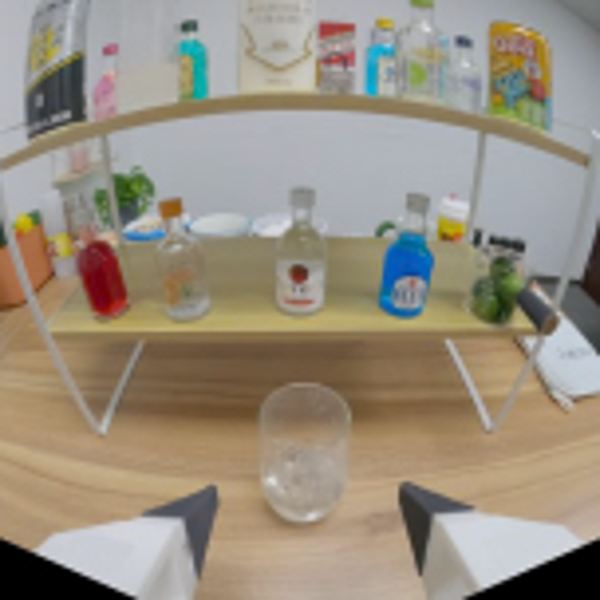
From the pale wooden desk at column 96, row 455 to pixel column 171, row 171 it is 1.928m.
The actual distance between pixel column 507, row 353 and the blue bottle at column 408, row 266 is close to 0.350m.
The distance between the lens and the pale wooden desk at column 96, row 455 is 0.317m.
Of the pair pixel column 124, row 159 and pixel column 451, row 538, the one farther out is pixel column 124, row 159.
